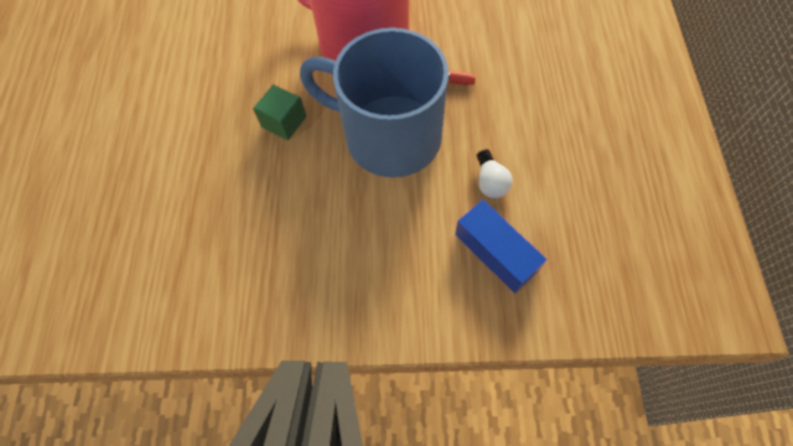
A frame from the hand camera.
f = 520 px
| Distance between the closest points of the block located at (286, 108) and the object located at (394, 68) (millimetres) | 7 |
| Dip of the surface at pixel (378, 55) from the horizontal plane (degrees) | 90 |
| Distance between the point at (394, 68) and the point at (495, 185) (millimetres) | 124 |
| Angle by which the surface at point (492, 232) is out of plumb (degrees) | 90 |
